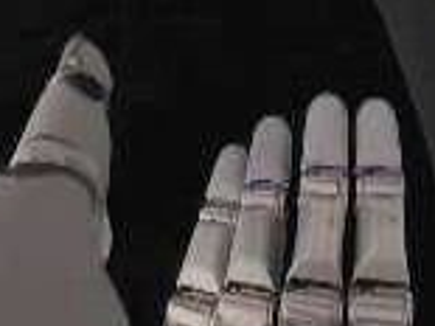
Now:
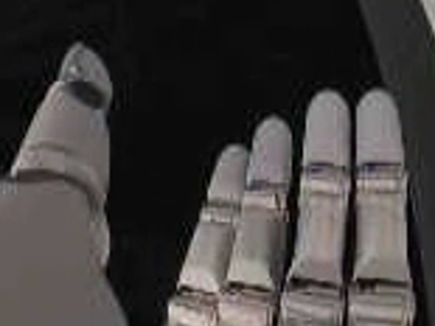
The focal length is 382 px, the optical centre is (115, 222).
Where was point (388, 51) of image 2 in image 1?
[409, 49]
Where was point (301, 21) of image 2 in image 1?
[310, 21]
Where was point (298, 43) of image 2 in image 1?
[308, 45]
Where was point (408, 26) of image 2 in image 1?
[430, 21]
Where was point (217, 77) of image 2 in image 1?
[226, 86]
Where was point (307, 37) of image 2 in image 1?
[316, 38]
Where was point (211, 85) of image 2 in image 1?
[220, 95]
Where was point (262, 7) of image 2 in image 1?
[268, 9]
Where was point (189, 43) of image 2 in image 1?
[195, 53]
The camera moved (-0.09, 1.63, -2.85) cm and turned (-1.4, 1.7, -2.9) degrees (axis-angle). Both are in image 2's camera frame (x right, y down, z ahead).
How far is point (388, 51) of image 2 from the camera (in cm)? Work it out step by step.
Same point in image 1: (409, 49)
Lens distortion: too large to triangulate
Estimated depth ≈ 35.7 cm
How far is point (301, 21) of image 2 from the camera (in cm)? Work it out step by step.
Same point in image 1: (310, 21)
Lens distortion: too large to triangulate
Estimated depth ≈ 72.5 cm
